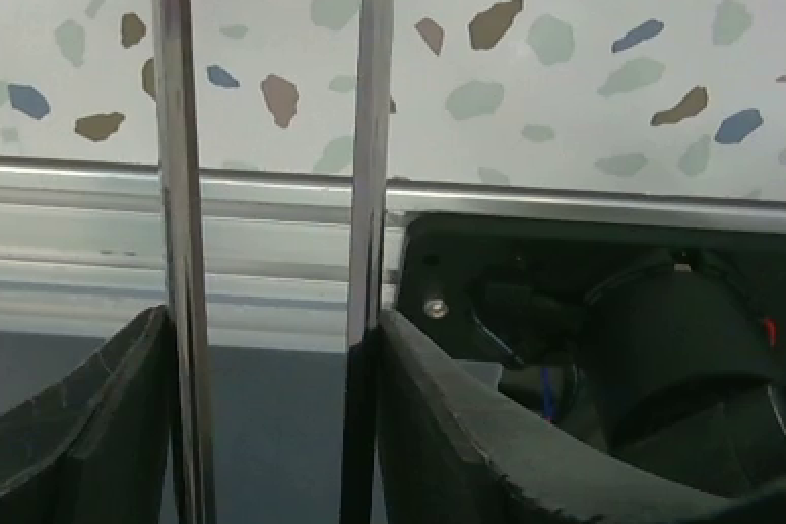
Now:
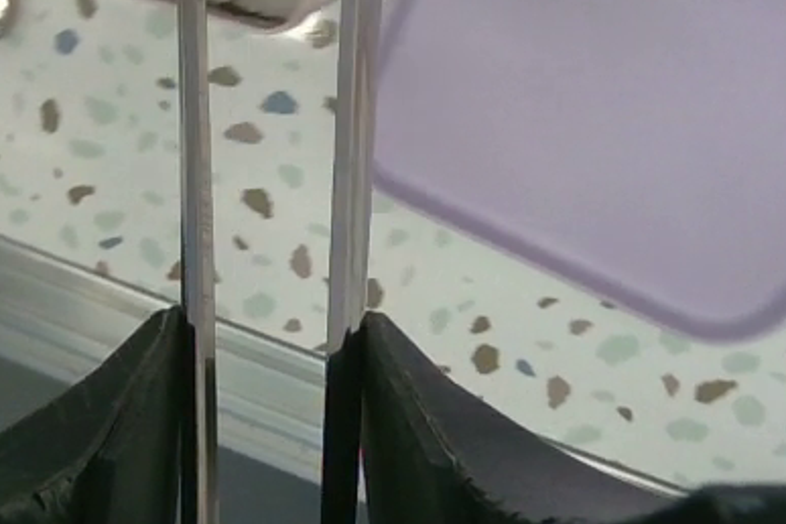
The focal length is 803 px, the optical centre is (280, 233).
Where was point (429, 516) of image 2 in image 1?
on the gripper
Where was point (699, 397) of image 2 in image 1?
[477, 40]
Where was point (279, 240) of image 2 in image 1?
out of view
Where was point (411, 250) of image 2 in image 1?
out of view
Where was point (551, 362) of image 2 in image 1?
[254, 56]
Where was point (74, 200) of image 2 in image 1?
out of view
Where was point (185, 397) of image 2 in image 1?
on the gripper
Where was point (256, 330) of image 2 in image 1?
out of view
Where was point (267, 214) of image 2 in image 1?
out of view
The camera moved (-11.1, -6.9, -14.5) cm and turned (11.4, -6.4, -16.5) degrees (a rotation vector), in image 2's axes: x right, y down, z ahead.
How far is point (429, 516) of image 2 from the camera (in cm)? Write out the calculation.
Same point in image 1: it moves with the camera, so can't triangulate
Estimated depth: about 8.0 cm
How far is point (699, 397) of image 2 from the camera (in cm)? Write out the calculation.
Same point in image 1: (477, 40)
Lens distortion: small
Without the rotation = (477, 40) rotated by (-11.4, 6.4, 16.5) degrees = (594, 275)
Shift in y = 275 - 397 = -122 px
Pixels from centre = 275 - 233 = 42 px
Depth = (focal length * move down - pixels from centre * move ahead) / shift = (803 * (-6.9) - 42 * (-14.5)) / (-122) = (-5540.7 - (-609)) / (-122) = -4931.7 / (-122) = 40.4 cm
